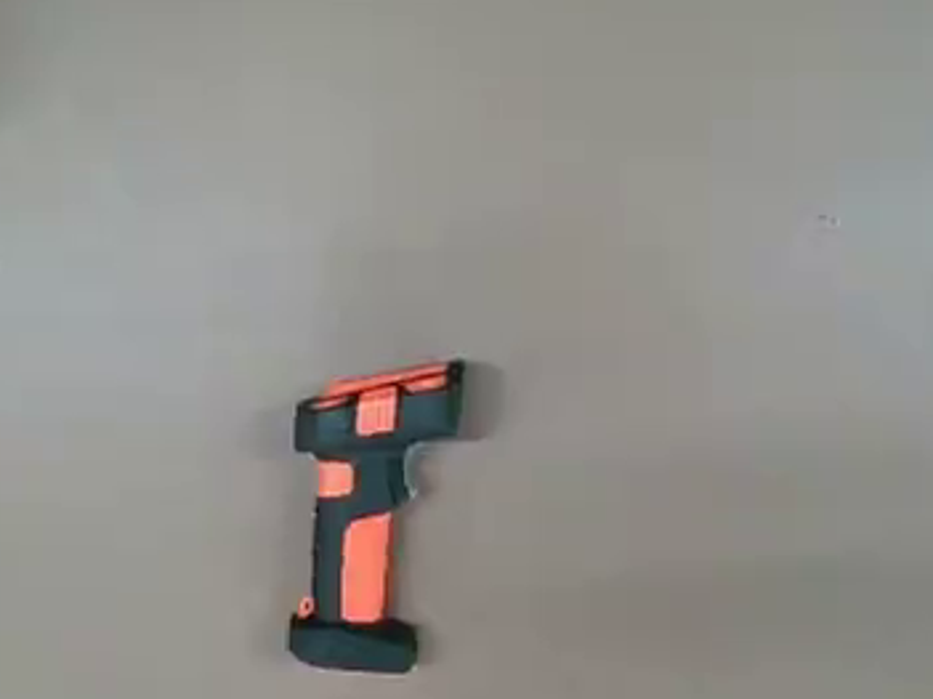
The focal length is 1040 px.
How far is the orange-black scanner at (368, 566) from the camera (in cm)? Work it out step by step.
True size ~ 18.3 cm
Endpoints: (362, 669), (381, 375)
Apparent size = sqrt((381 - 362)**2 + (669 - 375)**2) = 295 px
Distance from the camera = focal length * true size / apparent size = 1040 * 18.3 / 295 = 64.5 cm
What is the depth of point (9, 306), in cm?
63.6
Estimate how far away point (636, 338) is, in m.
0.641
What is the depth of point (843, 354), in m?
0.644
